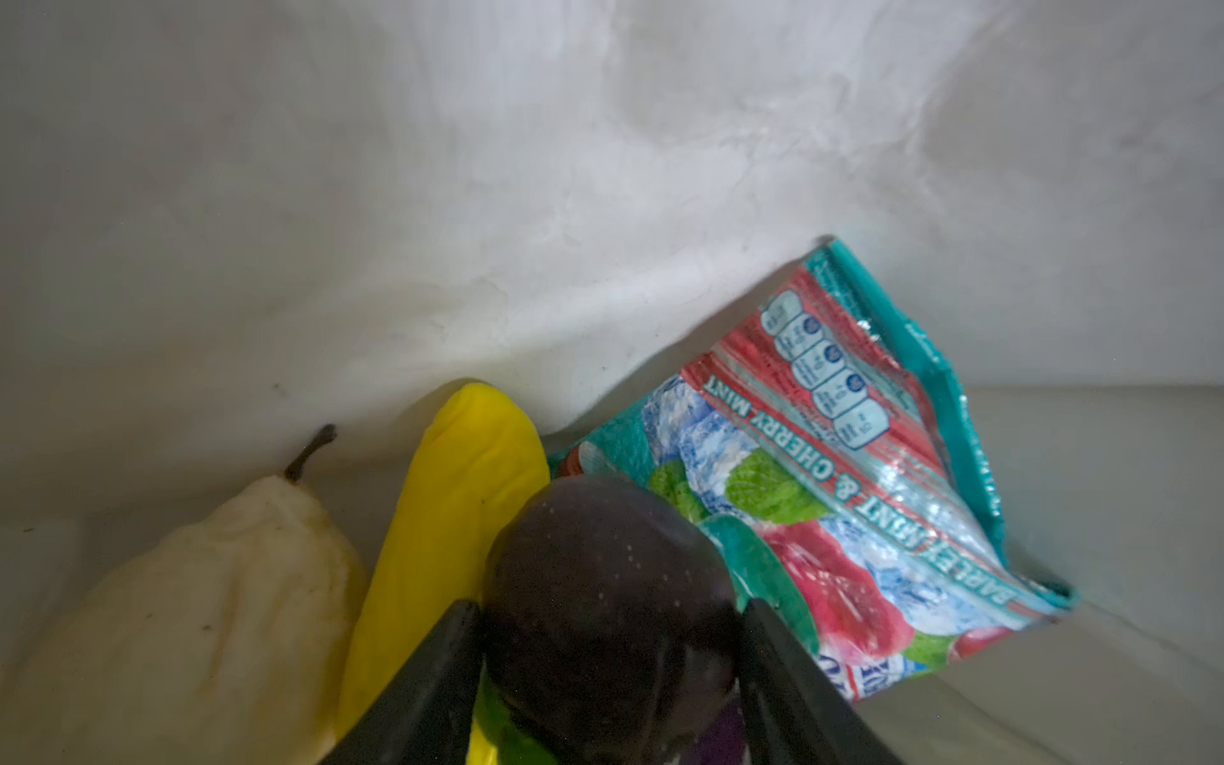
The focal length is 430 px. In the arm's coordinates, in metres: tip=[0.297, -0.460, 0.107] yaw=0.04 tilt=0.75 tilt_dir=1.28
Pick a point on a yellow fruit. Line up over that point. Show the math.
Yellow fruit: pixel (456, 517)
Where the gripper would land: (602, 631)
Offset right in the image ~ -0.032 m
Offset up in the image ~ 0.022 m
Image right, in the arm's axes = (cos(yaw), sin(yaw)) = (cos(0.04), sin(0.04)) = (0.999, 0.040)
Image up, in the arm's axes = (-sin(yaw), cos(yaw)) = (-0.040, 0.999)
Move = offset right * image right + offset up * image up = -0.032 * (0.999, 0.040) + 0.022 * (-0.040, 0.999) = (-0.033, 0.021) m
Target = tip + move = (0.297, -0.460) + (-0.033, 0.021) = (0.264, -0.439) m
Distance to move = sqrt((-0.033)**2 + 0.021**2) = 0.039 m
Already lined up (within 0.02 m)? 0.039 >= 0.02, so no
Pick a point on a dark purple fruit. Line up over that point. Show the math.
Dark purple fruit: pixel (609, 582)
Where the gripper would land: (602, 631)
Offset right in the image ~ -0.004 m
Offset up in the image ~ 0.012 m
Image right, in the arm's axes = (cos(yaw), sin(yaw)) = (cos(0.04), sin(0.04)) = (0.999, 0.040)
Image up, in the arm's axes = (-sin(yaw), cos(yaw)) = (-0.040, 0.999)
Move = offset right * image right + offset up * image up = -0.004 * (0.999, 0.040) + 0.012 * (-0.040, 0.999) = (-0.004, 0.012) m
Target = tip + move = (0.297, -0.460) + (-0.004, 0.012) = (0.293, -0.448) m
Distance to move = sqrt((-0.004)**2 + 0.012**2) = 0.013 m
Already lined up (within 0.02 m)? 0.013 < 0.02, so yes
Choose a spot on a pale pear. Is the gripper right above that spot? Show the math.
Pale pear: pixel (198, 609)
Where the gripper would land: (602, 631)
Offset right in the image ~ -0.087 m
Offset up in the image ~ 0.003 m
Image right, in the arm's axes = (cos(yaw), sin(yaw)) = (cos(0.04), sin(0.04)) = (0.999, 0.040)
Image up, in the arm's axes = (-sin(yaw), cos(yaw)) = (-0.040, 0.999)
Move = offset right * image right + offset up * image up = -0.087 * (0.999, 0.040) + 0.003 * (-0.040, 0.999) = (-0.087, 0.000) m
Target = tip + move = (0.297, -0.460) + (-0.087, 0.000) = (0.210, -0.460) m
Distance to move = sqrt((-0.087)**2 + 0.000**2) = 0.087 m
Lined up (within 0.02 m)? 0.087 >= 0.02, so no
